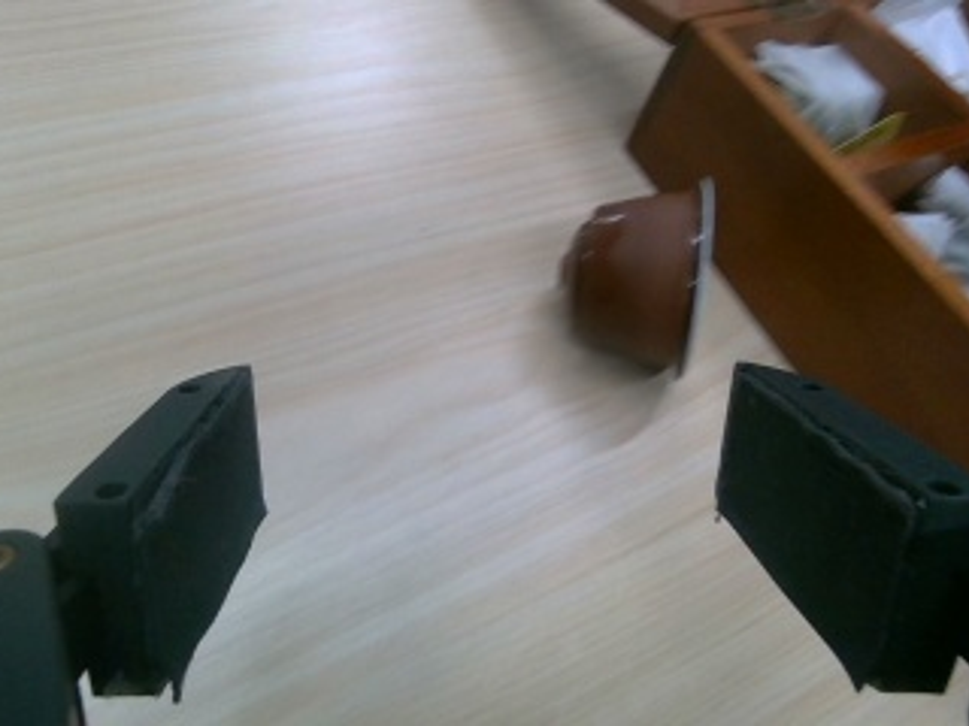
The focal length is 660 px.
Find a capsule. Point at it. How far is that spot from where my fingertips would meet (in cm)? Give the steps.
Where the fingertips would meet: at (483, 407), depth ≈ 11.4 cm
Capsule: at (634, 279), depth ≈ 17.0 cm
Ahead = object depth - fingertip depth = 17.0 - 11.4 = 5.6 cm
Right of the fingertips ≈ 4.4 cm
Down from the fingertips ≈ -2.9 cm
Straight-line distance = sqrt(ahead^2 + right^2 + down^2) = sqrt(5.6^2 + 4.4^2 + (-2.9)^2) = 7.7 cm
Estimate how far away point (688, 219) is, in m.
0.168
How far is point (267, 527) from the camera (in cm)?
15.5
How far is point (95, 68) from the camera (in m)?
0.220
